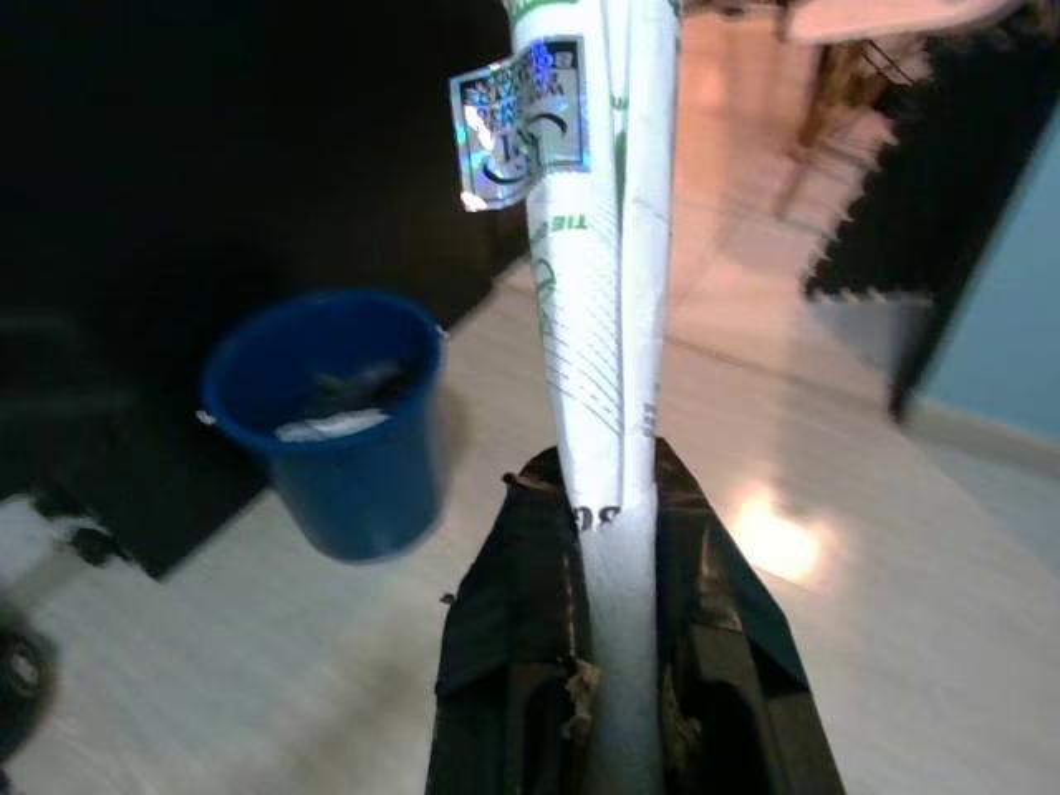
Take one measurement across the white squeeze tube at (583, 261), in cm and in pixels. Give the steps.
Actual size ≈ 1.1 cm
Edge pixels: (531, 266), (617, 258)
Size in pixels = sqrt((617 - 531)^2 + (266 - 258)^2) = 86 px
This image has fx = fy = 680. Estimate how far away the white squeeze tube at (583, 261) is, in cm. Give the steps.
Distance = focal length * actual size / size in pixels = 680 * 1.1 / 86 = 8.7 cm
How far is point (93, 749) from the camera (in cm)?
78.2
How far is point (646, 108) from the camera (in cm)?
9.0
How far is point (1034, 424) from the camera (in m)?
0.93
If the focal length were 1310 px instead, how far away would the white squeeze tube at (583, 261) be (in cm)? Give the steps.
Distance = focal length * actual size / size in pixels = 1310 * 1.1 / 86 = 16.8 cm
